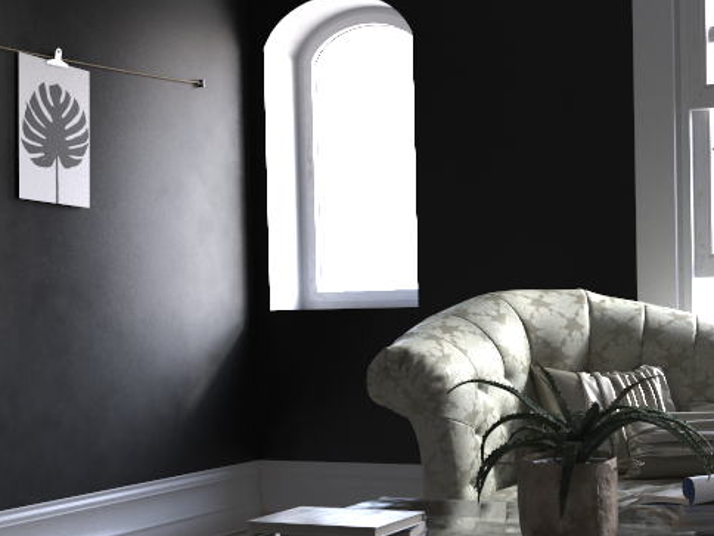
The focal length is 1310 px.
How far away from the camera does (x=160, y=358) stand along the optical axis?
604 centimetres

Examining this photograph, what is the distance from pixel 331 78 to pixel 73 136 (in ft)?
5.71

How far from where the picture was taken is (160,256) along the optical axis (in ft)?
19.9

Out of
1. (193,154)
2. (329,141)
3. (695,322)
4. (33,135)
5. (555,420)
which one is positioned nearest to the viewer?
(555,420)

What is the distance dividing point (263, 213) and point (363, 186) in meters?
0.53

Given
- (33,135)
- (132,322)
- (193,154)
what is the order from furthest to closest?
(193,154) → (132,322) → (33,135)

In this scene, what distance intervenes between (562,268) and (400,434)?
115 centimetres

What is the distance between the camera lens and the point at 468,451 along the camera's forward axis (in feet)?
14.4

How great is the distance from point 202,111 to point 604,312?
233cm

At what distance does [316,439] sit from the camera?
6.52 metres

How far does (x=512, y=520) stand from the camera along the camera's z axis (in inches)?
116

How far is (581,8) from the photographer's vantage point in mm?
5898

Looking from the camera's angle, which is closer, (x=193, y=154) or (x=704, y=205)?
(x=704, y=205)

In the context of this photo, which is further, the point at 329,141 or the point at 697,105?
the point at 329,141

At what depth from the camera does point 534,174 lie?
5.99 m

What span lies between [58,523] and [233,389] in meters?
1.35

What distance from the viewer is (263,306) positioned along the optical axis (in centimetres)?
669

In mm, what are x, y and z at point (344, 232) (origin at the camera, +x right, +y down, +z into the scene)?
(-60, -181, 6860)

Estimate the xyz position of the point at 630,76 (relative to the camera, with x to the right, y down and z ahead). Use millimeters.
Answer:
(1214, -854, 5777)

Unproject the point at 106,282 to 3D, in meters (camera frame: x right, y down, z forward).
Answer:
(-1.05, 0.07, 5.75)

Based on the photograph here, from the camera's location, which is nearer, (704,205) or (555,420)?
(555,420)

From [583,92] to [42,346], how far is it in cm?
257

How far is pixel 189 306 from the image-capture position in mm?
6243
